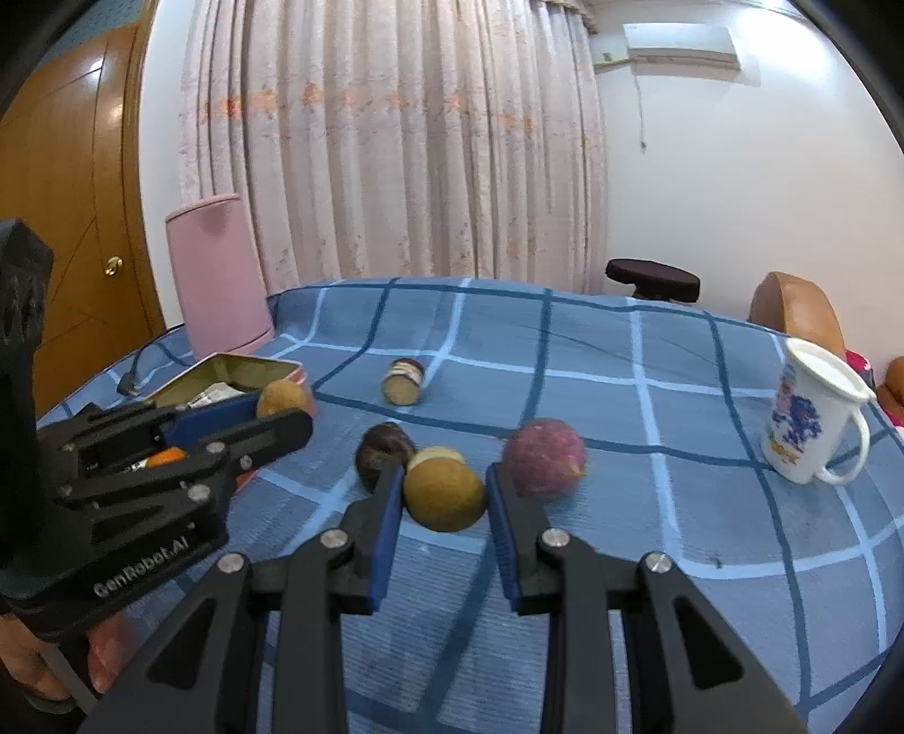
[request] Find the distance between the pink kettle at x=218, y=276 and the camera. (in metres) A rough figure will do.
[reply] 0.37
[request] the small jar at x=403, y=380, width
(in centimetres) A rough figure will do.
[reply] 4
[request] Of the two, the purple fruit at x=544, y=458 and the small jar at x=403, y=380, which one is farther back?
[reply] small jar
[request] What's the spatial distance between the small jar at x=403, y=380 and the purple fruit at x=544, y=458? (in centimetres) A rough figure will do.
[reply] 15
